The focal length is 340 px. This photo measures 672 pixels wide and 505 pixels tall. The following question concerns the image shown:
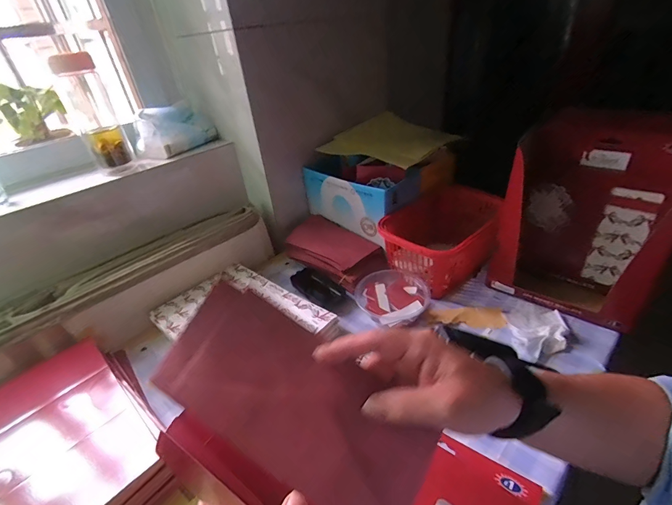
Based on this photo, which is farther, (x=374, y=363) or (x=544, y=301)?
(x=544, y=301)

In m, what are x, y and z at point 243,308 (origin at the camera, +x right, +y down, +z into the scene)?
(-0.068, 0.041, 0.251)

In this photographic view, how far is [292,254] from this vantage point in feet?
2.272

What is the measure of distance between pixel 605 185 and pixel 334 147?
0.462 m

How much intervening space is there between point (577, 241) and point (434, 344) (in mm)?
430

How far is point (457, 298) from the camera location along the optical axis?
1.910 ft

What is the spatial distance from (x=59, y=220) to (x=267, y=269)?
55.3 cm

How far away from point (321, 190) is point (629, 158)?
491 millimetres

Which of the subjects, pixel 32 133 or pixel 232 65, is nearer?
pixel 232 65

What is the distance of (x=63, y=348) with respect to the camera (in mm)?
513

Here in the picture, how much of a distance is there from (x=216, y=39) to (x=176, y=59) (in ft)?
0.588

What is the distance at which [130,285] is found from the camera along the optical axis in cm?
53.8

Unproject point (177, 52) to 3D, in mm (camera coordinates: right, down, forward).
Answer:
(-315, -397, 682)

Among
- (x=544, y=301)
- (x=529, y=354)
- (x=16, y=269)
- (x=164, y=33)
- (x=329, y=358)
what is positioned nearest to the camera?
(x=329, y=358)

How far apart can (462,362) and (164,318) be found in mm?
484

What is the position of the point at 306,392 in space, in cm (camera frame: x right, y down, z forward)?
(-2.0, 9.6, 23.6)

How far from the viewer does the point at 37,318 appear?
1.587ft

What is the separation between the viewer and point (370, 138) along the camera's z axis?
700mm

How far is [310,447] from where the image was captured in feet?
0.735

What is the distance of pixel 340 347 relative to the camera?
0.804 feet

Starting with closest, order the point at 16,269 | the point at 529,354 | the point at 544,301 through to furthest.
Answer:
the point at 529,354, the point at 544,301, the point at 16,269

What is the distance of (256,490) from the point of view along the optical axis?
0.817 ft

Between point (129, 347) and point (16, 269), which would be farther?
point (16, 269)
